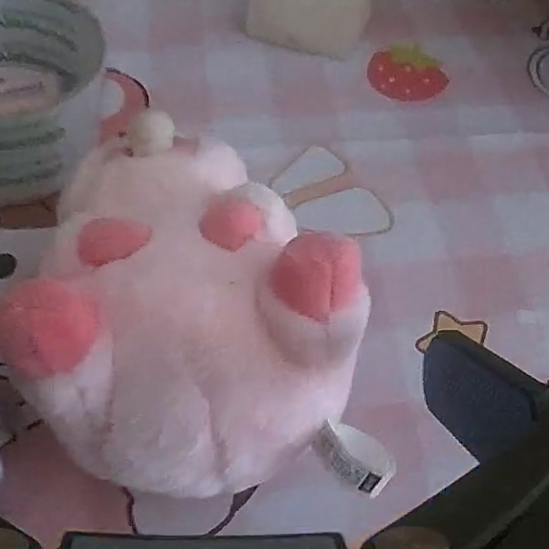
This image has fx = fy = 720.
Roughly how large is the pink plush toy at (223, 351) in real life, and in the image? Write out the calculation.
True size ~ 8.1 cm
Edges: (52, 241), (337, 425)
Size in pixels = sqrt((337 - 52)**2 + (425 - 241)**2) = 339 px
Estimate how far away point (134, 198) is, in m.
0.178
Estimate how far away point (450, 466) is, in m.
0.187
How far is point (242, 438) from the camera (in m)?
0.153
